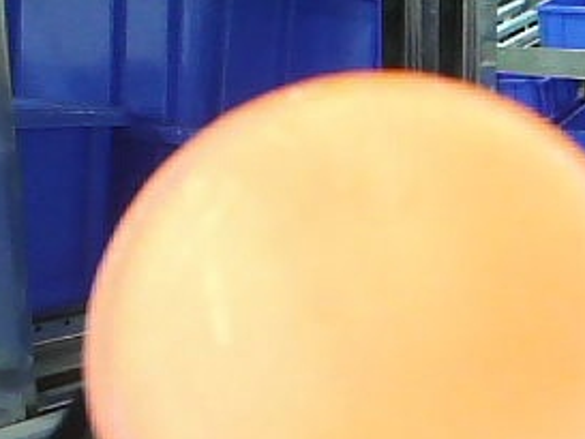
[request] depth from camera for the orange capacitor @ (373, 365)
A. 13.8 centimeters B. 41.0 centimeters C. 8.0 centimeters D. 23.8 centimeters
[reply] C
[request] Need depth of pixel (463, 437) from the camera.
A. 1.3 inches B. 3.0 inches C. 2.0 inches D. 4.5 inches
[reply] B
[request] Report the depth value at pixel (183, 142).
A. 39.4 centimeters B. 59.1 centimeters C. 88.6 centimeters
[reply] C
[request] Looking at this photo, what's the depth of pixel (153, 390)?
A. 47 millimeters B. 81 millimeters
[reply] B
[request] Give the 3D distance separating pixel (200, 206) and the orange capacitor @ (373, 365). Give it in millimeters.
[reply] 19 millimeters.
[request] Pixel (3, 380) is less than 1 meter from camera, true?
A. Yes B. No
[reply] A
